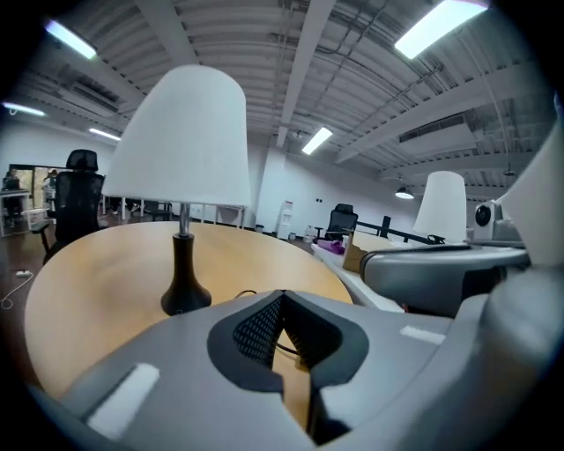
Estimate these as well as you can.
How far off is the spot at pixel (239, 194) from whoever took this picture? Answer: About 14.8 cm.
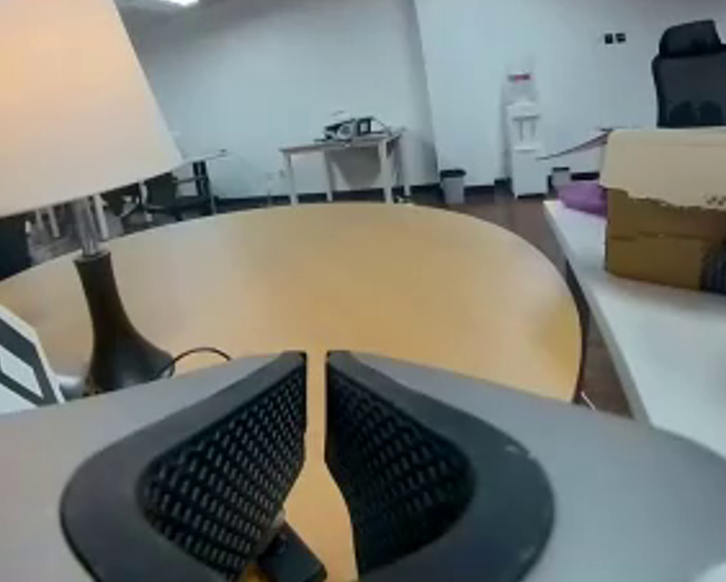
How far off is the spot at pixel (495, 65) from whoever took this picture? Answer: About 318.6 cm.
